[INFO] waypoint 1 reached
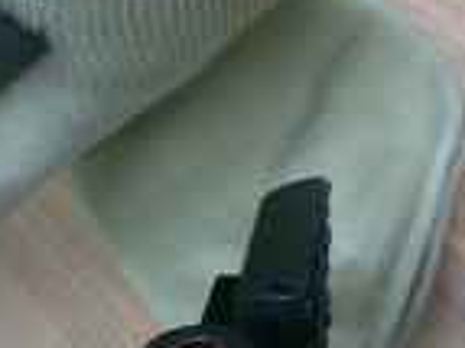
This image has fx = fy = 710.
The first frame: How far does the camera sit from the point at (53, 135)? approximately 4.7 in
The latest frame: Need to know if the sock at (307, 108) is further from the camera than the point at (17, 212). no
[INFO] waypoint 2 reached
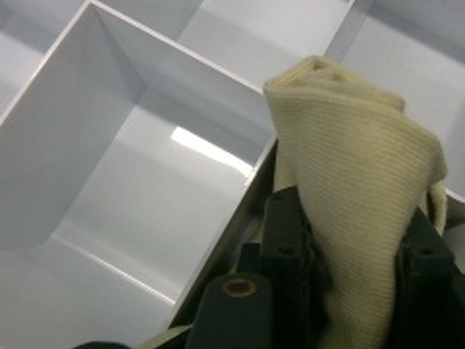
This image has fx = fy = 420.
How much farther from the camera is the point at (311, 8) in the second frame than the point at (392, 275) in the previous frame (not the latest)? 2.6 in
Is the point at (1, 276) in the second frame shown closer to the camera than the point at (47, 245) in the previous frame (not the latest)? yes
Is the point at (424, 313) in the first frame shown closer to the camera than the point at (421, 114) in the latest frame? yes
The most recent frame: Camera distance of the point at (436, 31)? approximately 6.4 in
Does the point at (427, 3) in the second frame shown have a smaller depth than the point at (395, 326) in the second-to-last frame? no
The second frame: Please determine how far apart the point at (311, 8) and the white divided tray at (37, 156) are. approximately 4.6 in
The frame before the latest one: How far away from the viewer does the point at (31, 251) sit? approximately 6.5 in
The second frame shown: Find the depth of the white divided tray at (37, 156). approximately 5.3 in
